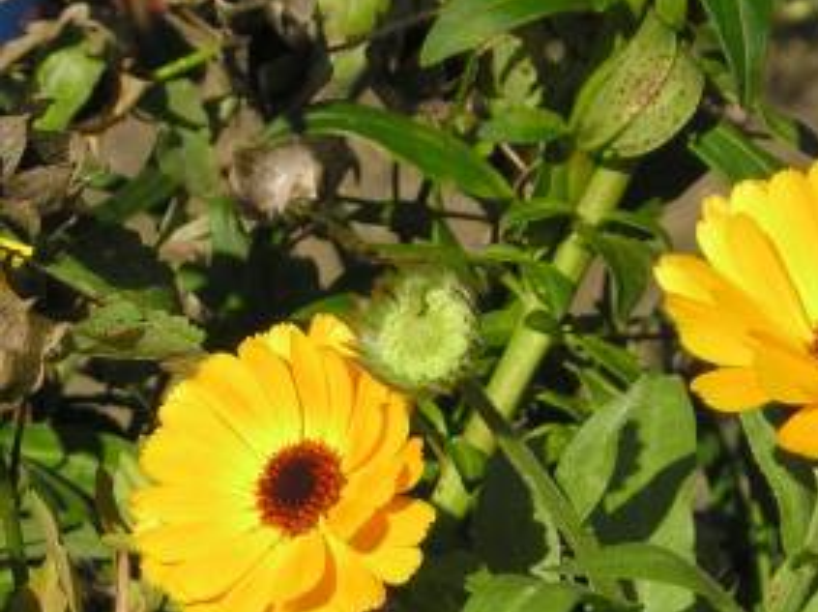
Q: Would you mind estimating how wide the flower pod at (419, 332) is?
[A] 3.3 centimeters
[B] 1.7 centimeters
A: B
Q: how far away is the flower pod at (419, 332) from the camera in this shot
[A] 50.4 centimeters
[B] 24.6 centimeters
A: A
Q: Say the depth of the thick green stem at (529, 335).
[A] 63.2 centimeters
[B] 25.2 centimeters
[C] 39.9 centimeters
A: A
